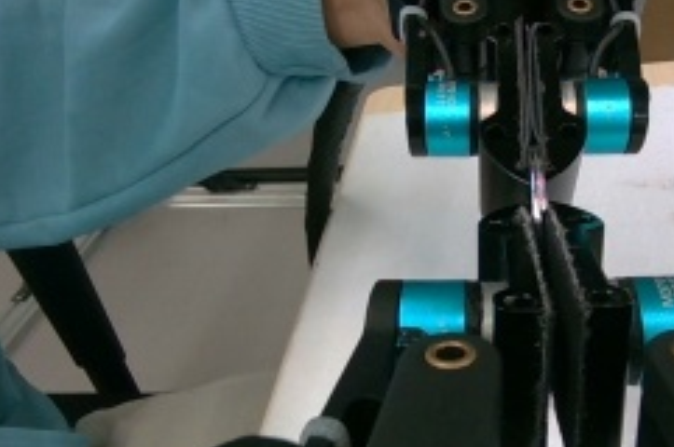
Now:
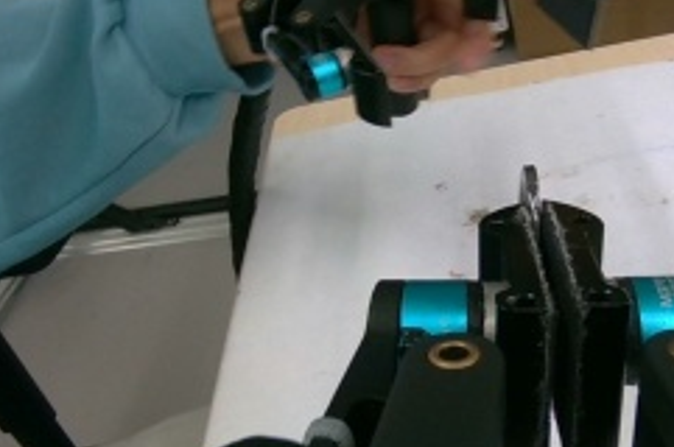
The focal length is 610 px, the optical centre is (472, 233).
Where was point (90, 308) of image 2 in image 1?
[165, 259]
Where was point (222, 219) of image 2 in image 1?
[299, 189]
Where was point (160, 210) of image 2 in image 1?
[241, 174]
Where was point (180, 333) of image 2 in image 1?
[244, 295]
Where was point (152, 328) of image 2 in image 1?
[219, 286]
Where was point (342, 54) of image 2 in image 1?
moved
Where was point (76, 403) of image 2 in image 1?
[142, 347]
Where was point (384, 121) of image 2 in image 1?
moved
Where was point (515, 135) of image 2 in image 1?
hidden
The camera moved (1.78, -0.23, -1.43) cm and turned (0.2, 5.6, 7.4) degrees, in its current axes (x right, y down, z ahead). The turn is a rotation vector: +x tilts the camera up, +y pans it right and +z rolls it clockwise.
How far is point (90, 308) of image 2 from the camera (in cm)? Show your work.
Same point in image 1: (165, 259)
Lens distortion: small
Without the rotation = (165, 259) rotated by (-0.2, -5.6, -7.4) degrees = (93, 308)
Shift in x = 93 - 90 = 3 px, too small to triangulate
Depth ~ 138.9 cm
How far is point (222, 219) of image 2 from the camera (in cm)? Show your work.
Same point in image 1: (299, 189)
Lens distortion: small
Without the rotation = (299, 189) rotated by (-0.2, -5.6, -7.4) degrees = (228, 217)
Shift in x = 228 - 222 = 6 px, too small to triangulate
Depth ~ 157.0 cm
